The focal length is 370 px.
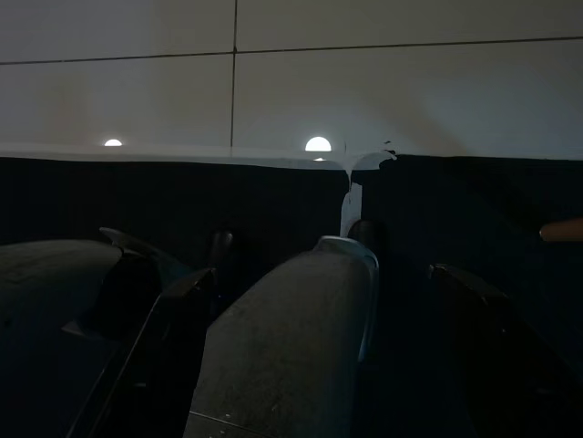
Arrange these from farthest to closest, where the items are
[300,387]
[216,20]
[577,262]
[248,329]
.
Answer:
[216,20], [577,262], [248,329], [300,387]

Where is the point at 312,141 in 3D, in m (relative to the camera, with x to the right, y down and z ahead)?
(0.037, -0.128, 0.649)

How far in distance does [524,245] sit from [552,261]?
4.6cm

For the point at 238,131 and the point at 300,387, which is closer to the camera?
the point at 300,387

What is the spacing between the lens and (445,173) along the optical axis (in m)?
0.603

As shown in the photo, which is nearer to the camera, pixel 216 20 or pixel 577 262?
pixel 577 262

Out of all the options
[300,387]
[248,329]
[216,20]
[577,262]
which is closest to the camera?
[300,387]

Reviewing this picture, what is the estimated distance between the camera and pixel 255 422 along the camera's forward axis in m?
0.100

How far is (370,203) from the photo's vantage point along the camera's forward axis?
62.8cm

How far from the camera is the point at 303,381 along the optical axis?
113mm

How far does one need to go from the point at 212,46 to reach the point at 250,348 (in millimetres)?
681

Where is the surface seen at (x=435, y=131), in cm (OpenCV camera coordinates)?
(23.7, -13.6, 60.6)

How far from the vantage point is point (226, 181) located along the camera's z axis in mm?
684

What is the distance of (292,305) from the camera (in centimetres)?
15.1

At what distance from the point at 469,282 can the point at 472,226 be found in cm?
55.9

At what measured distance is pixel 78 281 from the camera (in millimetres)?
275

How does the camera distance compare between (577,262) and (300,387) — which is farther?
(577,262)

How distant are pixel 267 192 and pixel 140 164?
10.49 inches

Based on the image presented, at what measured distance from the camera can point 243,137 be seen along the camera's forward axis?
677 millimetres

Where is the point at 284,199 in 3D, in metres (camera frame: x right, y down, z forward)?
(-0.013, -0.027, 0.660)

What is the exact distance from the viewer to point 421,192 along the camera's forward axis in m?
0.611

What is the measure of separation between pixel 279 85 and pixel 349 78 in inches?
4.92

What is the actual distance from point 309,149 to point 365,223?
0.532 ft
